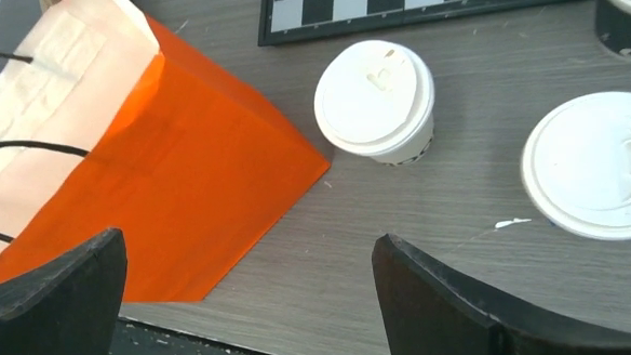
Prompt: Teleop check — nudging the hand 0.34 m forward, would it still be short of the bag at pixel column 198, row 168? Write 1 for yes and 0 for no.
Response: 0

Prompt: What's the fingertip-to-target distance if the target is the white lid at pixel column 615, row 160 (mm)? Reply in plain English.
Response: From the fingertips, the distance to the white lid at pixel column 615, row 160 comes to 242 mm.

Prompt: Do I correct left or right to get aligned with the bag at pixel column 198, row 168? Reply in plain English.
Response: To center on the bag at pixel column 198, row 168, the arm must translate left.

